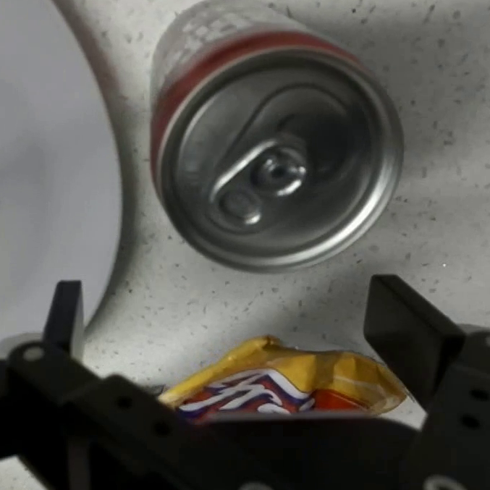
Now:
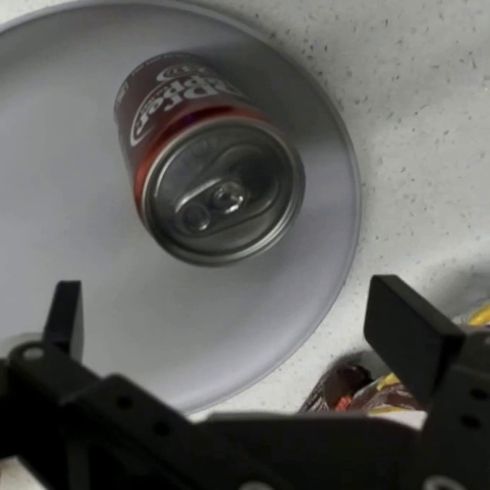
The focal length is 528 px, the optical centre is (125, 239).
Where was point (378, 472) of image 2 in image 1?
on the gripper
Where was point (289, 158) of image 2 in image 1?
moved
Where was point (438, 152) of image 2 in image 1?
hidden
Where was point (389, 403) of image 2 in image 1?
hidden
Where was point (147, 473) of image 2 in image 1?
on the gripper
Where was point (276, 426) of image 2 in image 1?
on the gripper
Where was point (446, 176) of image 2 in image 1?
hidden
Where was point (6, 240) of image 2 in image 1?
out of view
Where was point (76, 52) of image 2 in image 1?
out of view
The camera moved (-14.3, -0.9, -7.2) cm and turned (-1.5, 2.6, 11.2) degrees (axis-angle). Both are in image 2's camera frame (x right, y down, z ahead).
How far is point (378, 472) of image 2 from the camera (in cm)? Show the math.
In image 1: it moves with the camera, so can't triangulate
Depth by eye: about 8.1 cm
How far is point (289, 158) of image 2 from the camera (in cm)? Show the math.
In image 1: it moved, so can't triangulate
Depth by eye: about 16.9 cm
